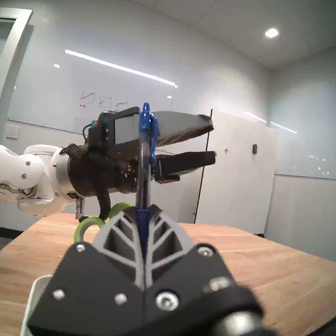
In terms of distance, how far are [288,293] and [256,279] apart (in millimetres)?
85

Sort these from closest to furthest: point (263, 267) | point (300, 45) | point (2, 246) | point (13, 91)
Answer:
1. point (263, 267)
2. point (2, 246)
3. point (13, 91)
4. point (300, 45)

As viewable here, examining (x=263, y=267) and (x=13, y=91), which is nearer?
(x=263, y=267)

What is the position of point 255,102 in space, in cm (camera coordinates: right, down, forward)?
(140.9, -103.0, 280.2)

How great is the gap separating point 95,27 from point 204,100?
161.8 centimetres

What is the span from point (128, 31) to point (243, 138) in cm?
193.9

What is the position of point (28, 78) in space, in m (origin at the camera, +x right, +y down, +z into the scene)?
(-1.418, -0.927, 1.482)

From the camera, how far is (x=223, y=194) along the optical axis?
222.8 cm

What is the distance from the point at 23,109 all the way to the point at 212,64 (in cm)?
244.9

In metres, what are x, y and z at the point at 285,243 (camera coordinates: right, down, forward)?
(1.615, 1.014, 2.325)

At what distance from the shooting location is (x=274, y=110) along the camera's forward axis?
285.9 centimetres

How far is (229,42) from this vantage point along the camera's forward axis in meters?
2.486

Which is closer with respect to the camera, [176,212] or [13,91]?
[13,91]

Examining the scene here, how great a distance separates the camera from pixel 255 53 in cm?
260.6

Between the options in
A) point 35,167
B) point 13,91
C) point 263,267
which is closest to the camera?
point 35,167

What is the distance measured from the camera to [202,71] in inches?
92.47

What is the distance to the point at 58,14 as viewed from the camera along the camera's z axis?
5.044 ft

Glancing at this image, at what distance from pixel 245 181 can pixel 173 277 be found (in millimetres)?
2497

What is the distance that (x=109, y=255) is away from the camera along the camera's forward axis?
0.074 meters

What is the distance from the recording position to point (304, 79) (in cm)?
238.8

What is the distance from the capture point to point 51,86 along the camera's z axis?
62.67 inches

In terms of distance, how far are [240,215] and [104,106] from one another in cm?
215.0

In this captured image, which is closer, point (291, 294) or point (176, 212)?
point (291, 294)
